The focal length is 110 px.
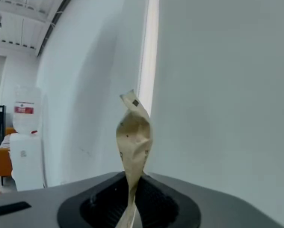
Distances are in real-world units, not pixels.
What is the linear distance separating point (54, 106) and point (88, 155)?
528mm

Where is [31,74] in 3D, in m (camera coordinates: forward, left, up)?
(2.375, 3.236, 1.203)

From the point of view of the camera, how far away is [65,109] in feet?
1.550

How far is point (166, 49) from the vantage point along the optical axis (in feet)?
1.191

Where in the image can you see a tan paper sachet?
[134, 144]

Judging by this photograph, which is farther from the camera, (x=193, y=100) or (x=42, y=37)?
(x=42, y=37)

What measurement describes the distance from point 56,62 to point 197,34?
3.173ft

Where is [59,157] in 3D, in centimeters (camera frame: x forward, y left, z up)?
(51.2, 45.4, -24.5)

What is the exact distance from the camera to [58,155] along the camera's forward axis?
518 mm

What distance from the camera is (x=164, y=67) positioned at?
0.363 m

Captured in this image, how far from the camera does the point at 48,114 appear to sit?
72.3 centimetres

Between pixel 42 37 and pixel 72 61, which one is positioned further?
pixel 42 37

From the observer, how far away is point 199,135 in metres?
0.289

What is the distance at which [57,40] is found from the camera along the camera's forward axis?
2.980 ft

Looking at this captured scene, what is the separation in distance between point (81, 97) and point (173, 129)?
340 millimetres

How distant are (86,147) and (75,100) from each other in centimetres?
19.7

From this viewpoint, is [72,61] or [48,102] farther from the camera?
[48,102]

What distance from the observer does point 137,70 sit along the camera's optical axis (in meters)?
0.336
